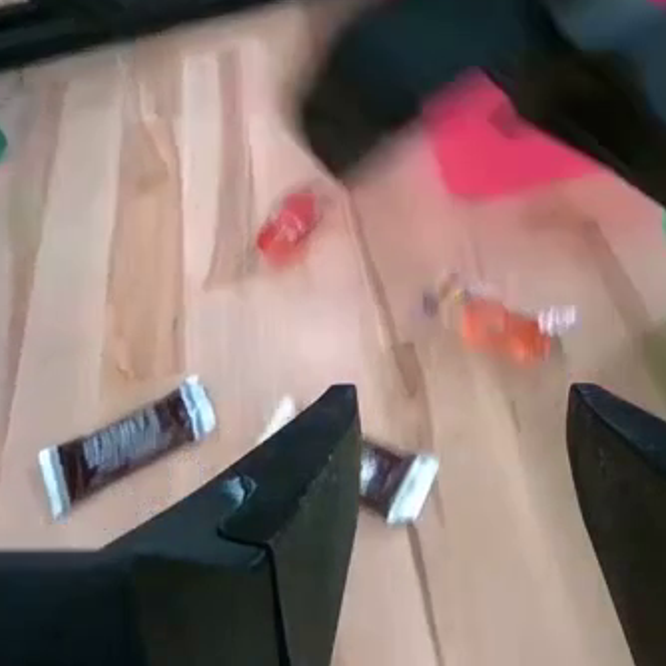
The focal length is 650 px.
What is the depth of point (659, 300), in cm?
30.7
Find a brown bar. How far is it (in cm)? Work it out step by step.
Position in the image: (128, 443)
Edge pixels: (45, 489), (208, 396)
Size in pixels = sqrt((208 - 45)^2 + (489 - 396)^2) = 188 px
Physical size ≈ 7.8 cm
Distance from the camera = focal length * physical size / size in pixels = 650 * 7.8 / 188 = 27.0 cm
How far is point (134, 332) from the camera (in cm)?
33.3
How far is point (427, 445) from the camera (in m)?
0.277
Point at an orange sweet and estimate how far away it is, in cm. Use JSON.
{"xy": [503, 324], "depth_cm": 30.5}
